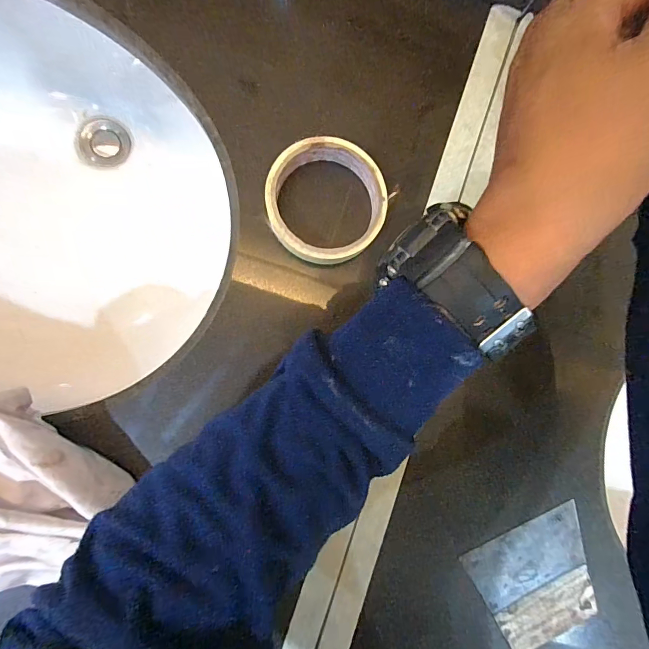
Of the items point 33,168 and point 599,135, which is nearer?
point 599,135

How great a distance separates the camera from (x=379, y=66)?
32.2cm

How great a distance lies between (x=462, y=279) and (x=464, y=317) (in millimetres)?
14

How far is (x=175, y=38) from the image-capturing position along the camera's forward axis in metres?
0.304

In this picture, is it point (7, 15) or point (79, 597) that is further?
point (7, 15)

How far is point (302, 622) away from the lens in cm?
30.4

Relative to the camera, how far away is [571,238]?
0.422ft

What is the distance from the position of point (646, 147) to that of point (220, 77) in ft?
0.966

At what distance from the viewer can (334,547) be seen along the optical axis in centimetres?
30.9

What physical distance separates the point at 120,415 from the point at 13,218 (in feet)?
1.045

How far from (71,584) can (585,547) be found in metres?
0.377

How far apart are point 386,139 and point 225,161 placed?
0.131 meters

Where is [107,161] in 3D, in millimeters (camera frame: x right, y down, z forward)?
(-258, -198, 496)

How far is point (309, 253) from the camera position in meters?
0.283

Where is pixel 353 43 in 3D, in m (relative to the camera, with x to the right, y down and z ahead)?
(0.027, -0.233, 0.321)

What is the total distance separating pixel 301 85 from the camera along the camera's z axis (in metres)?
0.318

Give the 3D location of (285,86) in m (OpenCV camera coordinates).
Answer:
(-0.029, -0.192, 0.315)

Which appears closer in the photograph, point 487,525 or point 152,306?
point 487,525

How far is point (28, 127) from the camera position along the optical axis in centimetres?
45.7

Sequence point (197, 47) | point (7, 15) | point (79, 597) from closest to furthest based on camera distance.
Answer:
point (79, 597), point (197, 47), point (7, 15)

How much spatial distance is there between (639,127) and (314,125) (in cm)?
24.5

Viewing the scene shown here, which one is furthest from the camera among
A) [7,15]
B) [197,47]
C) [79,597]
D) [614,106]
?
[7,15]

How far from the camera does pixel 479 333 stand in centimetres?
14.1
